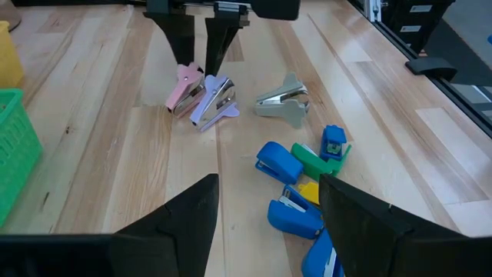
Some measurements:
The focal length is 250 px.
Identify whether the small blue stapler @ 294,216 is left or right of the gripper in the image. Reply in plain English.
Easy: right.
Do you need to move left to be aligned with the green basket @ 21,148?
yes
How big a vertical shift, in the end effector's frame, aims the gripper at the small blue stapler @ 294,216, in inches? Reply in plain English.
Looks like 2.1 inches down.
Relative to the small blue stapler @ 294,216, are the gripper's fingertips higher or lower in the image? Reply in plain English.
The gripper's fingertips are higher in the image.
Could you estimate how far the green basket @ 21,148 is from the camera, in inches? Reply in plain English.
Approximately 7.6 inches.
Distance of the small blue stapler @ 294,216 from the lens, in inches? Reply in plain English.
The camera is 6.8 inches from the small blue stapler @ 294,216.
